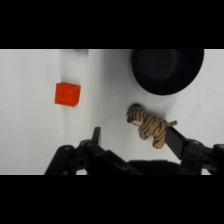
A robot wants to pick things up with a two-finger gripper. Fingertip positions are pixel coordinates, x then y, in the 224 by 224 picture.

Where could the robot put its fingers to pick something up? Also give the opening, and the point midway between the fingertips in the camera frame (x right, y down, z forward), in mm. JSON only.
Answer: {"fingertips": [[62, 105], [77, 82]], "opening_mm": 87, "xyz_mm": [-124, -52, 356]}

